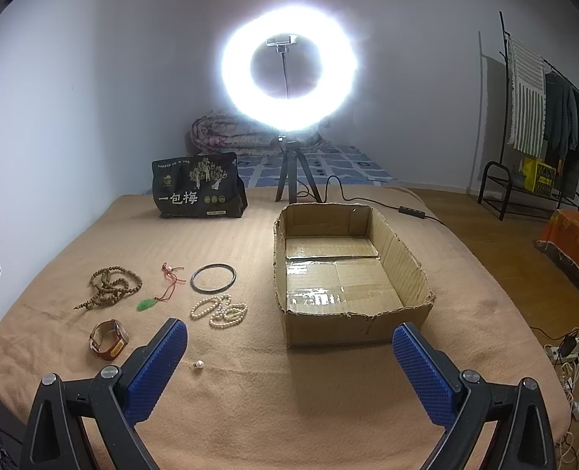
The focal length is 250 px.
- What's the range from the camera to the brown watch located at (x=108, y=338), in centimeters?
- about 24.7 cm
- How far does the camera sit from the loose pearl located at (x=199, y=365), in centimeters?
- about 22.6 cm
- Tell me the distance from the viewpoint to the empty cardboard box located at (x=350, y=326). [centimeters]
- about 22.0 cm
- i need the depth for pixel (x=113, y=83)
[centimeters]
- about 57.7 cm
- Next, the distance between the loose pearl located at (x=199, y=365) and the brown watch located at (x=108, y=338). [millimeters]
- about 150 mm
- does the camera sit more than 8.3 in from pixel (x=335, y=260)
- yes
